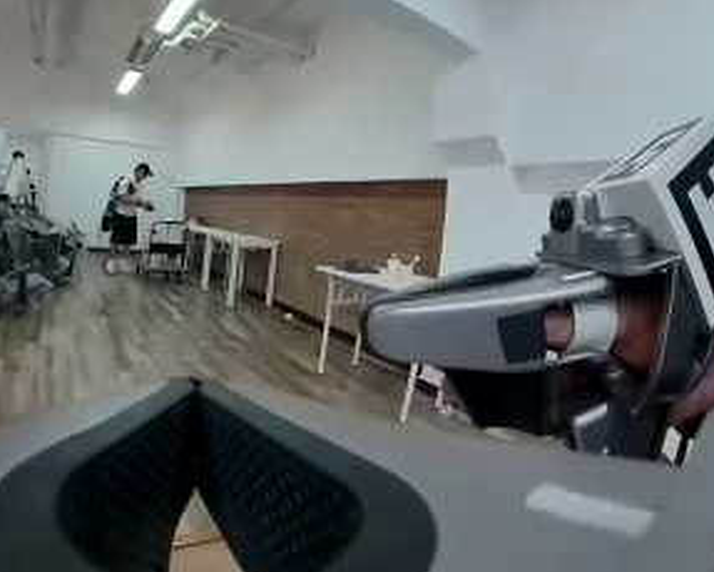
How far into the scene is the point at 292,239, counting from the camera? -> ~4.03 metres
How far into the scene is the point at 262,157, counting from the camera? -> ~4.24 metres
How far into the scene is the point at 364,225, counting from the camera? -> ~3.33 metres
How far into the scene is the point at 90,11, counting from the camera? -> ~2.83 metres
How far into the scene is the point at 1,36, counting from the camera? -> ~2.75 metres
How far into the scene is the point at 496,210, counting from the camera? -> ~2.36 metres
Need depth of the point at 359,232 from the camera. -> ~3.36 metres
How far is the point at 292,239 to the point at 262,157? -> ~1.13 metres
